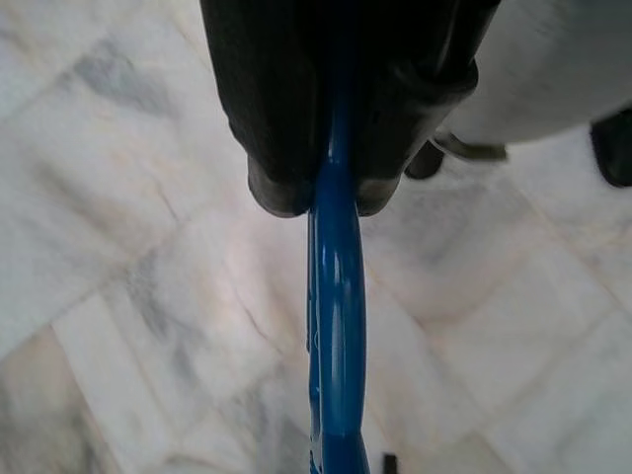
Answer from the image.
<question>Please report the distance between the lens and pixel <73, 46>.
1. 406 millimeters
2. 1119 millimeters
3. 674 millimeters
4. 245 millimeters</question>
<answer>3</answer>
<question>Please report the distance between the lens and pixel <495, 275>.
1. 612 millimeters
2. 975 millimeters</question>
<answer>1</answer>
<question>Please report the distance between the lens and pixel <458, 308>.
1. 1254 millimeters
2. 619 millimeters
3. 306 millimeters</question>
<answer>2</answer>
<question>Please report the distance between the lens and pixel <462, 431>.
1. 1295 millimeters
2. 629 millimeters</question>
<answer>2</answer>
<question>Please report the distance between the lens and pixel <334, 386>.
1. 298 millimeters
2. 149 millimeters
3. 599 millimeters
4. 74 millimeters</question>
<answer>4</answer>
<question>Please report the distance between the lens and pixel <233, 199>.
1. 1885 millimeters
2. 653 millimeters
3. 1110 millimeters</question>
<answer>2</answer>
